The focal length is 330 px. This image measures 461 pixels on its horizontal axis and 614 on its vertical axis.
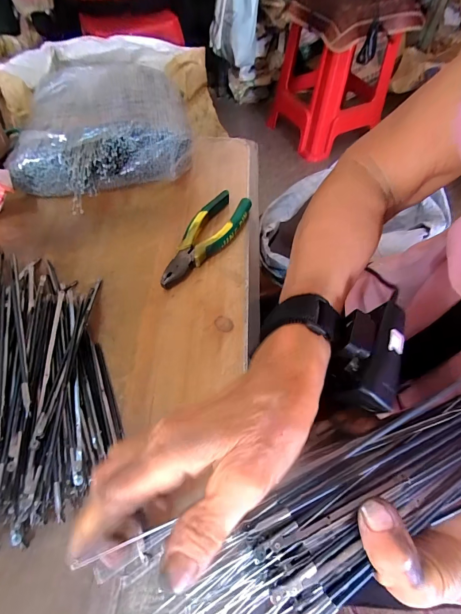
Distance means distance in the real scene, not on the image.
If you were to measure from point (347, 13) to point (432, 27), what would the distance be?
3.986 ft

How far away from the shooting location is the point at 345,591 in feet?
0.547

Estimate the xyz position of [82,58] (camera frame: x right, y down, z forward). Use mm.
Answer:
(-264, -436, 609)

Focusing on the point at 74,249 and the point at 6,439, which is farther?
the point at 74,249

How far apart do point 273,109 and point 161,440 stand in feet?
6.227

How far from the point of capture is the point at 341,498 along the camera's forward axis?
0.182 metres

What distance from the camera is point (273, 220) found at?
0.675 meters

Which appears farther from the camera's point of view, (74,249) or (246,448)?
(74,249)

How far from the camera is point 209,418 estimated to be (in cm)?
15.9

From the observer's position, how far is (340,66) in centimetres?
139.0

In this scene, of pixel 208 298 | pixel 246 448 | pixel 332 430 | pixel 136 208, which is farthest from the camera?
pixel 136 208

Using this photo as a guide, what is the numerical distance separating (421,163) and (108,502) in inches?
11.77

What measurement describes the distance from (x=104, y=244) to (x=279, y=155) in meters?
1.503

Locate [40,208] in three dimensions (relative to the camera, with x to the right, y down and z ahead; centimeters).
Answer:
(-25.1, -12.8, 43.6)

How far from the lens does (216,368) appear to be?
0.305 metres

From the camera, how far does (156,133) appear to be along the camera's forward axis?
1.324ft

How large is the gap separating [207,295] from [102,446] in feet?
0.591

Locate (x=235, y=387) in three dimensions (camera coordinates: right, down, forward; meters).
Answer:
(0.002, 0.046, 0.178)

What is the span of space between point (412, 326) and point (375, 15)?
154.7cm

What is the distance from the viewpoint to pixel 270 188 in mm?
1404

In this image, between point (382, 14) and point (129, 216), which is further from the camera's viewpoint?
point (382, 14)

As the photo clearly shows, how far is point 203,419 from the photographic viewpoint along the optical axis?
15.9 centimetres

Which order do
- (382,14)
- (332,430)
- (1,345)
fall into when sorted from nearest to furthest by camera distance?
(332,430), (1,345), (382,14)
